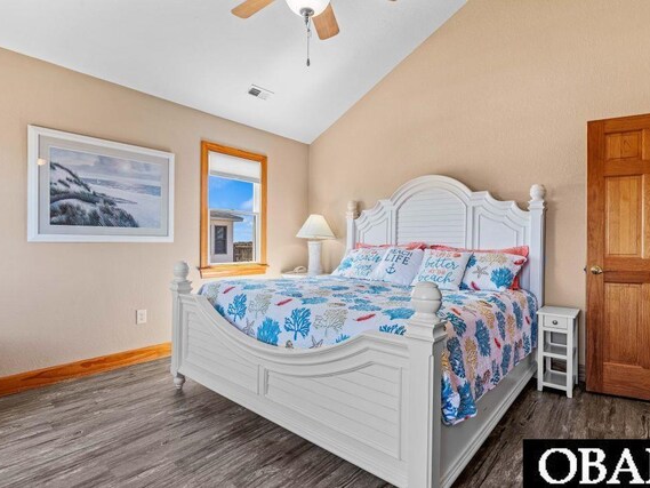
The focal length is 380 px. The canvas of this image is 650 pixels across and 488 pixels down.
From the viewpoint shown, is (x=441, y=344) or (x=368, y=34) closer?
(x=441, y=344)

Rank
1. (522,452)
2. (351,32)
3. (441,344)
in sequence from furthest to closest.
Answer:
(351,32) > (522,452) > (441,344)

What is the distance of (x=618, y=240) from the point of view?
276 cm

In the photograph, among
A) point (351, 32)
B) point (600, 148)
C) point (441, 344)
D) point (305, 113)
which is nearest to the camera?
point (441, 344)

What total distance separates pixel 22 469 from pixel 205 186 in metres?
2.65

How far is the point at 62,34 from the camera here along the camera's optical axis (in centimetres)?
270

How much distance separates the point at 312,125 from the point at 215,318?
2914 millimetres

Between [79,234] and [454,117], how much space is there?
137 inches

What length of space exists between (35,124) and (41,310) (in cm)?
139

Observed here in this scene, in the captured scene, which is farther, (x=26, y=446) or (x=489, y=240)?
(x=489, y=240)

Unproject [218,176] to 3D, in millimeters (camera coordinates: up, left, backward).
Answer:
(715, 1129, -4063)

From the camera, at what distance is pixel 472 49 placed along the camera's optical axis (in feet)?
11.8

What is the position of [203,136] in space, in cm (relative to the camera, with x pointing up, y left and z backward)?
(109, 123, -388)

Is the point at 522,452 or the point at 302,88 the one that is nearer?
the point at 522,452

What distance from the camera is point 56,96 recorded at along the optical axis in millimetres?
2921

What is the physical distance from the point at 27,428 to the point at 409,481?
7.27 feet

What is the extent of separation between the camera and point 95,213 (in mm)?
3133

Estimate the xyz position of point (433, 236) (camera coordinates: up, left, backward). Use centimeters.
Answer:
(8, -106, -377)

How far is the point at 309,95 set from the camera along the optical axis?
4.09 meters

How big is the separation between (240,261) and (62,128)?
2070 mm

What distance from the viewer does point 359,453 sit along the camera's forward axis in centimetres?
179

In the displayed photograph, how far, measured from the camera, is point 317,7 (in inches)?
83.0

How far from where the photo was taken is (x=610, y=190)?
2772 mm
